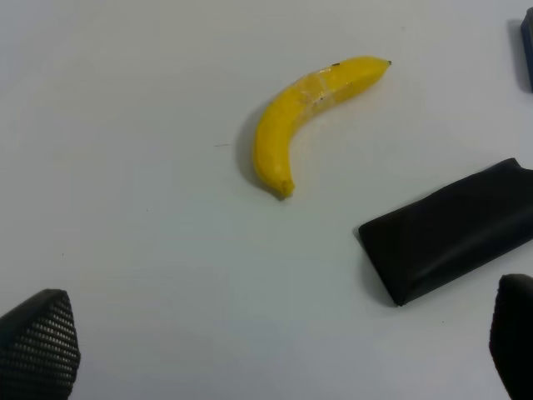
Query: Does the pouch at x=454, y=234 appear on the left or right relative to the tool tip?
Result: Right for the pouch at x=454, y=234.
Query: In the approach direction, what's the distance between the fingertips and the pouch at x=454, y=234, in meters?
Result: 0.234 m from the fingertips.
